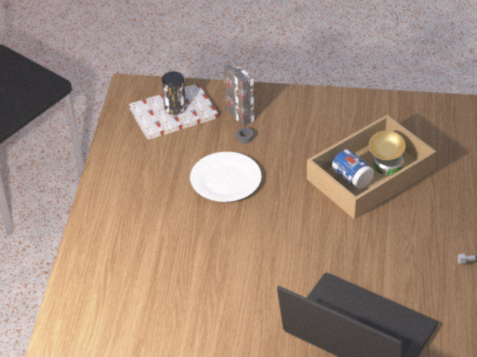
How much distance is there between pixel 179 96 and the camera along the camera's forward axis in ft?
10.907

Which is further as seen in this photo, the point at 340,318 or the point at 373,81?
the point at 373,81

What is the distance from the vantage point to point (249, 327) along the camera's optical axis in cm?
282.3

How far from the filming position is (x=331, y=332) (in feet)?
8.759

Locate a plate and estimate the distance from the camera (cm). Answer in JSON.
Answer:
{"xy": [225, 176], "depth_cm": 320.3}

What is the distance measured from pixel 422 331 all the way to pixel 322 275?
307 millimetres

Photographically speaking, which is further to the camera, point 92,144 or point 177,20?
point 177,20

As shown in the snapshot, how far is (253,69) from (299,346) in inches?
89.45

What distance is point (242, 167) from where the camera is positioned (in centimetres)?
322.2

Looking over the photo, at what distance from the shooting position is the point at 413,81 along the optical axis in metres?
4.787

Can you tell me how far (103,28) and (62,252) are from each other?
7.426 ft

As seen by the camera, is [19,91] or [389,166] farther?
[19,91]

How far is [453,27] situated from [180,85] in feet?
6.936

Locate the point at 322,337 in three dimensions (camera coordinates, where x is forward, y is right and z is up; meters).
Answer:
(2.717, 0.201, -0.382)

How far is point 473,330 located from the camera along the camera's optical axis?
110.26 inches

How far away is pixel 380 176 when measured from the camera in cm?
319.0

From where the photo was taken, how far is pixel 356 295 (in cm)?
287.3

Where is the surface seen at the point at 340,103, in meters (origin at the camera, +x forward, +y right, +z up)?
(3.424, 0.310, 0.229)
